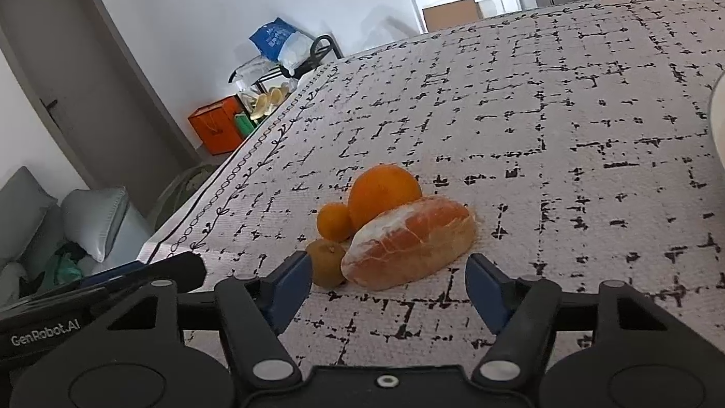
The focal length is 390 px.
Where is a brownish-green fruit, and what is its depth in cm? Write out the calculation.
Position in the image: (328, 263)
Edges: (323, 288), (327, 239)
Size in pixels = sqrt((327 - 323)^2 + (288 - 239)^2) = 49 px
True size: about 2.7 cm
Distance from the camera = focal length * true size / size in pixels = 390 * 2.7 / 49 = 21.5 cm
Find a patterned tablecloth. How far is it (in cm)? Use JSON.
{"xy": [558, 146], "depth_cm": 21.8}
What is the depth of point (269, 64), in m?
1.891
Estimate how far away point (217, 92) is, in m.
2.354
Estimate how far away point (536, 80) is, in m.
0.282
